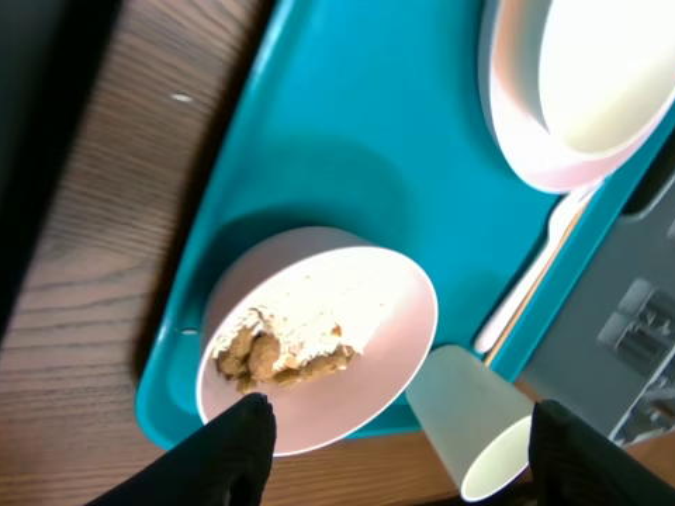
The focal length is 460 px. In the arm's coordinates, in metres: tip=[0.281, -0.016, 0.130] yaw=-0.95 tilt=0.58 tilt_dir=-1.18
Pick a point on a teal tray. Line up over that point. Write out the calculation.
Teal tray: at (360, 152)
Going straight down, the gripper lands at: (230, 187)
Offset right in the picture ≈ 0.065 m
Offset up in the picture ≈ 0.000 m
Picture right, in the arm's axes = (cos(yaw), sin(yaw)) = (cos(-0.95), sin(-0.95)) = (0.582, -0.813)
Picture up, in the arm's axes = (-sin(yaw), cos(yaw)) = (0.813, 0.582)
Move = offset right · picture right + offset up · picture up = 0.065 · (0.582, -0.813) + 0.000 · (0.813, 0.582) = (0.038, -0.053) m
Goal = tip + move = (0.281, -0.016) + (0.038, -0.053) = (0.319, -0.069) m
Distance to move = √(0.038² + (-0.053)²) = 0.065 m
Lined up before the move (within 0.02 m)? 0.065 ≥ 0.02, so no
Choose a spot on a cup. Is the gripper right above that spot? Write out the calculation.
Cup: at (473, 409)
Going straight down, the gripper lands at: (230, 187)
Offset right in the picture ≈ 0.106 m
Offset up in the picture ≈ -0.157 m
Picture right, in the arm's axes = (cos(yaw), sin(yaw)) = (cos(-0.95), sin(-0.95)) = (0.582, -0.813)
Picture up, in the arm's axes = (-sin(yaw), cos(yaw)) = (0.813, 0.582)
Move = offset right · picture right + offset up · picture up = 0.106 · (0.582, -0.813) + (-0.157) · (0.813, 0.582) = (-0.066, -0.178) m
Goal = tip + move = (0.281, -0.016) + (-0.066, -0.178) = (0.215, -0.194) m
Distance to move = √((-0.066)² + (-0.178)²) = 0.190 m
Lined up (within 0.02 m)? 0.190 ≥ 0.02, so no
